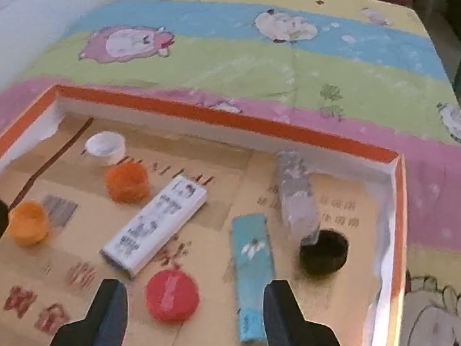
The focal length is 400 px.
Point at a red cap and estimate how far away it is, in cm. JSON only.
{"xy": [172, 294], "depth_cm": 21.3}
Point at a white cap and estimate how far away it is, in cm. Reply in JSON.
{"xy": [105, 145], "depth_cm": 30.4}
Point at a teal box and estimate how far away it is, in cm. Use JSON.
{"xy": [248, 276], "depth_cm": 22.1}
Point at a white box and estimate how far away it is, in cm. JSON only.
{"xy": [154, 226], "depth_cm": 24.4}
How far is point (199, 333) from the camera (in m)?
0.21
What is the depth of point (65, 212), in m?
0.27
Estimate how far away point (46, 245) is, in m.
0.25
